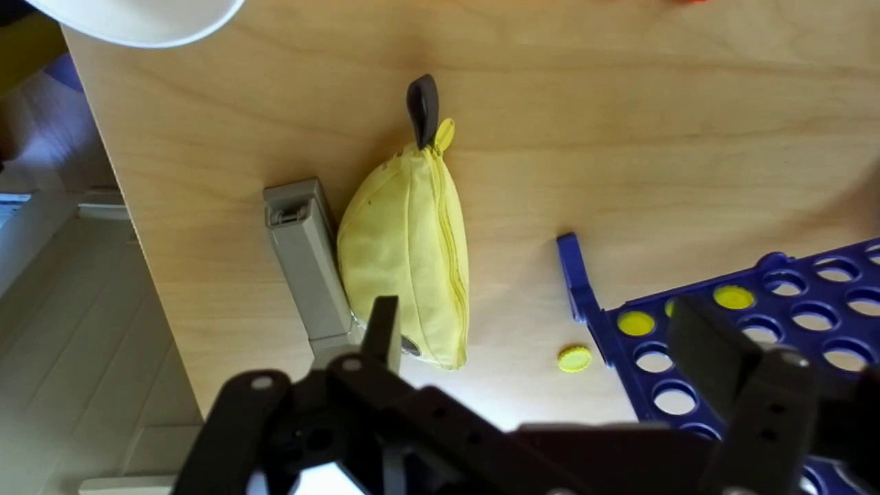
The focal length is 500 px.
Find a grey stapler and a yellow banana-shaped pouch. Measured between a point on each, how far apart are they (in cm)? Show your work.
Grey stapler: at (309, 260), depth ≈ 32.6 cm
Yellow banana-shaped pouch: at (405, 248), depth ≈ 32.6 cm
Difference across the image ≈ 6.3 cm
Depth difference = 32.6 − 32.6 = 0.0 cm
Distance = √(difference across the image² + depth difference²) = √(6.3² + 0.0²) = 6.3 cm
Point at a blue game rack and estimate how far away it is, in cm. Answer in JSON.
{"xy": [599, 329], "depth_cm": 36.4}
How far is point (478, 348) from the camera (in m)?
0.466
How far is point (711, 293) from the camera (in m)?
0.362
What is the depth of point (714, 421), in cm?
30.1
